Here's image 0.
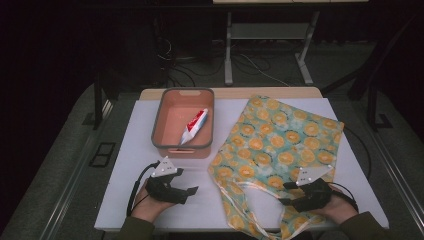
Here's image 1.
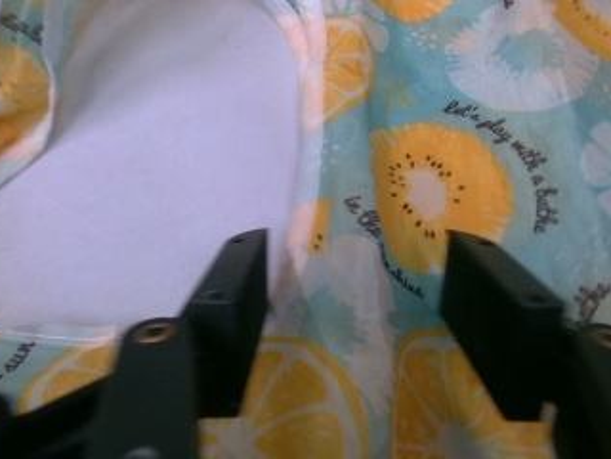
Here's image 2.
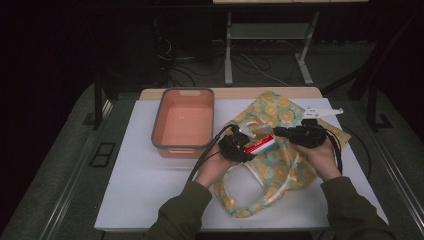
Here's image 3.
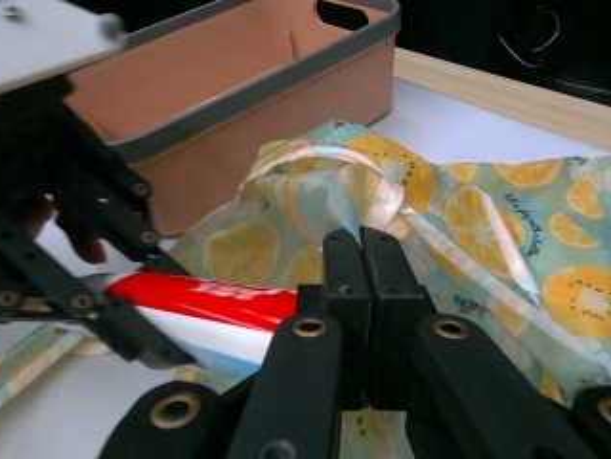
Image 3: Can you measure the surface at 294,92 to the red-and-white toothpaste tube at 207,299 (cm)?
19.7 cm
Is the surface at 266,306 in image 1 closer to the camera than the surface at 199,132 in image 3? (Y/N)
Y
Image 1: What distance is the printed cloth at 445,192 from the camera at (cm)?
11.4 cm
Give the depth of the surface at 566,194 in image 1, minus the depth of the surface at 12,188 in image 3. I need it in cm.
-4.5 cm
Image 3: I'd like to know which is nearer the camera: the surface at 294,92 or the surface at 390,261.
the surface at 390,261
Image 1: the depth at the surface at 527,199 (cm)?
11.6 cm
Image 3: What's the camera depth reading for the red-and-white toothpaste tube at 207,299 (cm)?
15.2 cm
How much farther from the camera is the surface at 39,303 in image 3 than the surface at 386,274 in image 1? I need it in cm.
5.4 cm
